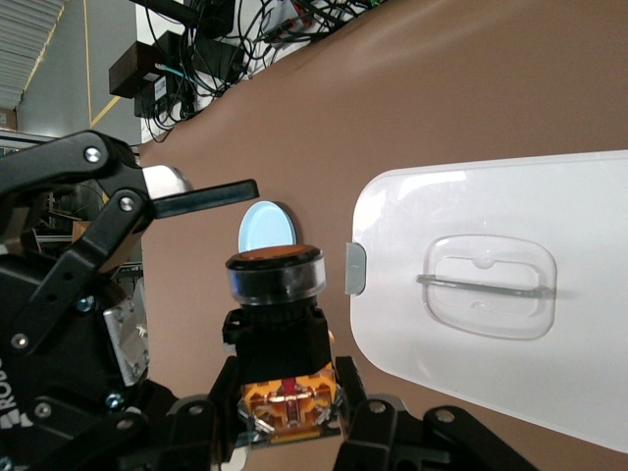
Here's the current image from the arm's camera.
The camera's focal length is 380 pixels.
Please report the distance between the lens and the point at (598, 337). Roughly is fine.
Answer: 303 millimeters
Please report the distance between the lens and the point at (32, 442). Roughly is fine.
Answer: 145 millimeters
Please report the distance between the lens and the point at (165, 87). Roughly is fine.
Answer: 1089 millimeters
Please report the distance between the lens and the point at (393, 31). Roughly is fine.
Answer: 604 millimeters
